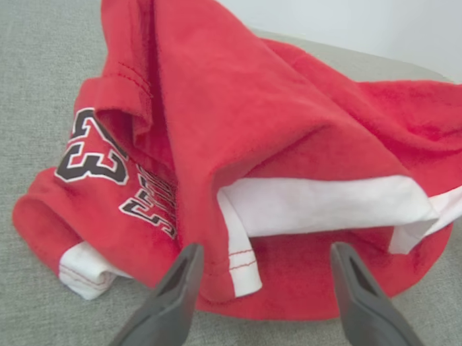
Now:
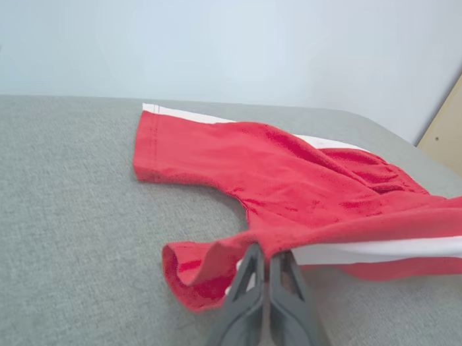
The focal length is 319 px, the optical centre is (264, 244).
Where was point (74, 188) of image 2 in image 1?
hidden
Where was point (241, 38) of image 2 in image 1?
out of view
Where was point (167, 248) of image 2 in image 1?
moved
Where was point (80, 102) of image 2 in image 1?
hidden
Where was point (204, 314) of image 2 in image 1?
hidden
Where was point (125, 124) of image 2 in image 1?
hidden
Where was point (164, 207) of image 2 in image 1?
hidden
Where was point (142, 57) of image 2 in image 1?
out of view
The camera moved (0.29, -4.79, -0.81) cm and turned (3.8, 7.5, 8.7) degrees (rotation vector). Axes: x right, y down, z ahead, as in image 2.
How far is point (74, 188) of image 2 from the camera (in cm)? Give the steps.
Match in image 1: hidden, so can't triangulate
Estimated depth: about 22.4 cm
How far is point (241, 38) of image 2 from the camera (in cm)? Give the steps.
Match in image 1: out of view, so can't triangulate
Estimated depth: about 53.6 cm
